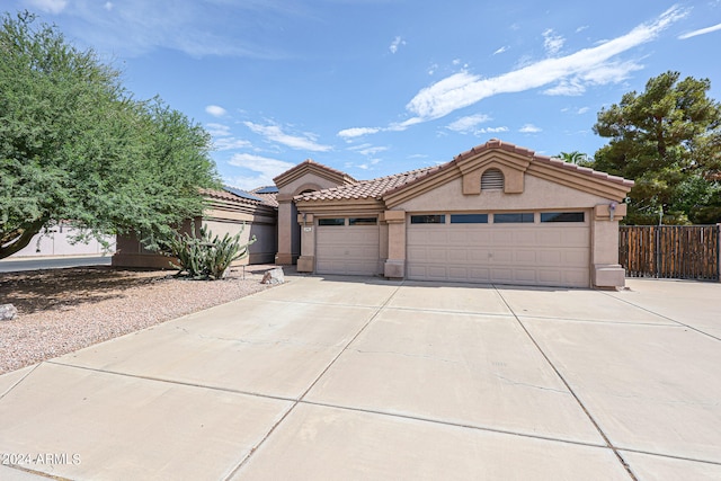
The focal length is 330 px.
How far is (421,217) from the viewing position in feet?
40.0

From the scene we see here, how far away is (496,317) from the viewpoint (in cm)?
689

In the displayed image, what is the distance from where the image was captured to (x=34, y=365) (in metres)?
4.38

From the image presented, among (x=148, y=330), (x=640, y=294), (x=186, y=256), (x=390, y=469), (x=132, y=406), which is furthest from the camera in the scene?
(x=186, y=256)

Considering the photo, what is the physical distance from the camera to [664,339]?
5.47 metres

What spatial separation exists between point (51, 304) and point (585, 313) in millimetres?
12287

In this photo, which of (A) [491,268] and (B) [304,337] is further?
(A) [491,268]

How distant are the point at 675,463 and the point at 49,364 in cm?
694

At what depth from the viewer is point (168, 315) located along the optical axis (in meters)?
6.79

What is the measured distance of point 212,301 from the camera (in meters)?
8.19

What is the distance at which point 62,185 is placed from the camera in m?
7.11

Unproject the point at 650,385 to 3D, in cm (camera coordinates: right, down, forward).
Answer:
(340, 170, 383)

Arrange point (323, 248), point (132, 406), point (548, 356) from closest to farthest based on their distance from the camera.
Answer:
point (132, 406) → point (548, 356) → point (323, 248)

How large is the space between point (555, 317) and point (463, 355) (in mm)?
3435

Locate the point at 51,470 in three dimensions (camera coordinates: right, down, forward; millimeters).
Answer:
(-2406, 1788, 2541)

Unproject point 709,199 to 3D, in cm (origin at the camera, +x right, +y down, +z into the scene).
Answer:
(1711, -199, 1603)

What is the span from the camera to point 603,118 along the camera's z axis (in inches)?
680

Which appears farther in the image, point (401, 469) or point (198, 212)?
point (198, 212)

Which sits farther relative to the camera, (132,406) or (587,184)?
(587,184)

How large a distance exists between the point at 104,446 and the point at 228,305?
204 inches

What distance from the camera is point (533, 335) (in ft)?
18.8

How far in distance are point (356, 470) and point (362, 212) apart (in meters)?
11.2

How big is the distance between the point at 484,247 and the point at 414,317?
5.77m
